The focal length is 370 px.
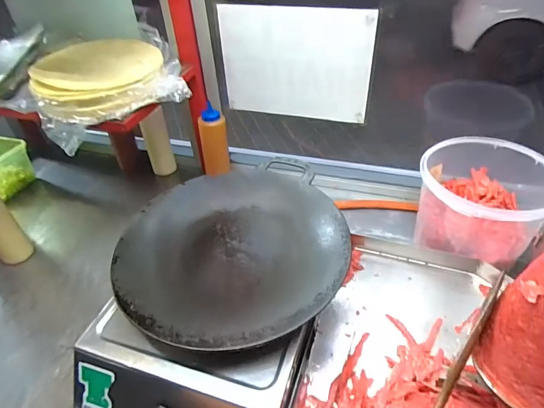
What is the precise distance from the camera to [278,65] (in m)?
0.73

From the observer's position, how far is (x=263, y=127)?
39.30 inches

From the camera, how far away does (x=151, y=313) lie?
45.9cm

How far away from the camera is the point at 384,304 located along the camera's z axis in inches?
23.23

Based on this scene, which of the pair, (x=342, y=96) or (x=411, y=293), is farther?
(x=342, y=96)

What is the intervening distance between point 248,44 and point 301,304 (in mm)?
507

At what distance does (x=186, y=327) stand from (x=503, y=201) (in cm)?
59.3

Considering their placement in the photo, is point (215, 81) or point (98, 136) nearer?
point (215, 81)

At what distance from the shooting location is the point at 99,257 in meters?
0.72

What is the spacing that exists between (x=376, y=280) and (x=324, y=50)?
0.43 metres

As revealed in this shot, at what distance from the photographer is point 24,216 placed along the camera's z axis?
0.80m

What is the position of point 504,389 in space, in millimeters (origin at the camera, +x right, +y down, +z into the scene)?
(235, 188, 377)

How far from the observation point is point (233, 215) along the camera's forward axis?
606mm

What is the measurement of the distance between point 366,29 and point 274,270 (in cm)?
44.1

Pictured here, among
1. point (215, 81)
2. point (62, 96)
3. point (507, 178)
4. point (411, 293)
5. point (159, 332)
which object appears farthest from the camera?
point (215, 81)

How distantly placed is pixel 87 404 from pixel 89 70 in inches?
19.14

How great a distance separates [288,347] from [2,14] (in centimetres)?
95.0

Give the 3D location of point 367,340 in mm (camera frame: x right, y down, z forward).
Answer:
(139, 199, 544)

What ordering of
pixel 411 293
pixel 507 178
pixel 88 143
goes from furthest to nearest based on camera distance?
pixel 88 143
pixel 507 178
pixel 411 293

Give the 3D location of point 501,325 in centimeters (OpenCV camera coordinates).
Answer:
(23.0, 12.2, 37.3)

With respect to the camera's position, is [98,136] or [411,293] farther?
[98,136]

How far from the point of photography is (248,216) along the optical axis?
59.9cm

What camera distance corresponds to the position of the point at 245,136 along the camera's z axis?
95.0 centimetres
